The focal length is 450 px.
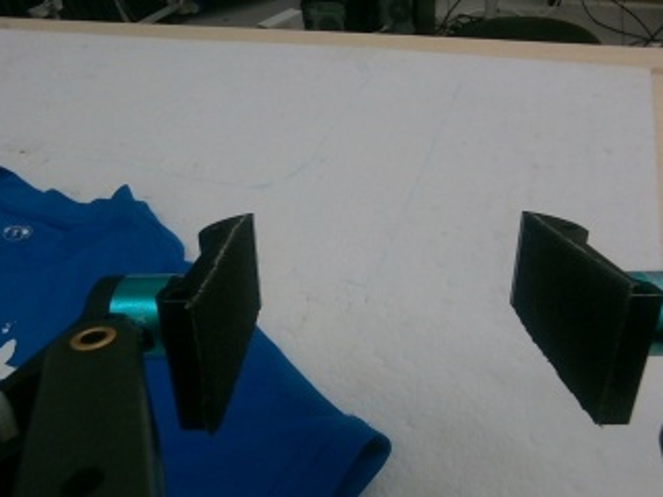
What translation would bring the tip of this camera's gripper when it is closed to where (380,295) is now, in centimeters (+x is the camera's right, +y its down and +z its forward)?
(1.1, 1.5, 9.6)

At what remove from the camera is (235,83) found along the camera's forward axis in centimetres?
38.3

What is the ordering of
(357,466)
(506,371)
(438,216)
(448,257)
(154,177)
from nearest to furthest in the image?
(357,466) → (506,371) → (448,257) → (438,216) → (154,177)

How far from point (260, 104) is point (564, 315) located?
1.017 ft

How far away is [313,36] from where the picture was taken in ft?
1.43

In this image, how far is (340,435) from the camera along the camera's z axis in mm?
146

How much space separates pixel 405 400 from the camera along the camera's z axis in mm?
171

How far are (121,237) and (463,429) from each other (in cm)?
19.7

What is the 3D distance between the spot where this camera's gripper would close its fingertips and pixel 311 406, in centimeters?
7.9

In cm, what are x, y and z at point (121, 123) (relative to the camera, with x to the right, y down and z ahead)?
(-16.7, -10.0, 36.1)

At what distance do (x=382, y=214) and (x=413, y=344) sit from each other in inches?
3.28

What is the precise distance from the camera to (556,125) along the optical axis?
282 millimetres

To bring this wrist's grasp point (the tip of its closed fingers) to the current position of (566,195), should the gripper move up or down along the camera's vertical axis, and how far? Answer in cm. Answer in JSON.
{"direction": "up", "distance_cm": 3.5}

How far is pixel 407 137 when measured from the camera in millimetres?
293

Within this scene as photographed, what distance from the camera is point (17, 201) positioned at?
0.960 feet

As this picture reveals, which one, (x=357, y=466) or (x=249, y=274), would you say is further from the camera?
(x=357, y=466)

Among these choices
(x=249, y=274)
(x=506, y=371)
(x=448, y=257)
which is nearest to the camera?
(x=249, y=274)

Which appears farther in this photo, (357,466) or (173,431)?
(173,431)

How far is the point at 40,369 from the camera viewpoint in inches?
2.65

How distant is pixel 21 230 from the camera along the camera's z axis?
0.874 ft

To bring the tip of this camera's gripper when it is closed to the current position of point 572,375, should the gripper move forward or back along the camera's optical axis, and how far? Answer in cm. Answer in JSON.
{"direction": "back", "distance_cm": 2.7}

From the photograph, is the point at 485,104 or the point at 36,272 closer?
the point at 36,272

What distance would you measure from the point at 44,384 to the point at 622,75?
0.38 m

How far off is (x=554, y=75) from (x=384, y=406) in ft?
0.93

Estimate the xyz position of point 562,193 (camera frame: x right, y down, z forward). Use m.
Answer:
(0.124, -0.029, 0.238)

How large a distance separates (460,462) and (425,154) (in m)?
0.18

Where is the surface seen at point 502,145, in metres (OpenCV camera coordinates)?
(0.105, -0.063, 0.274)
